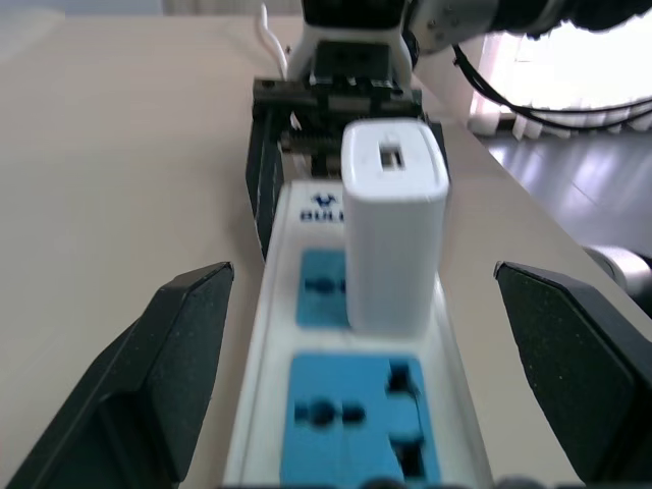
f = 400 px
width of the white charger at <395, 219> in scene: 2.5 centimeters
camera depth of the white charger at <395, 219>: 9.7 centimeters
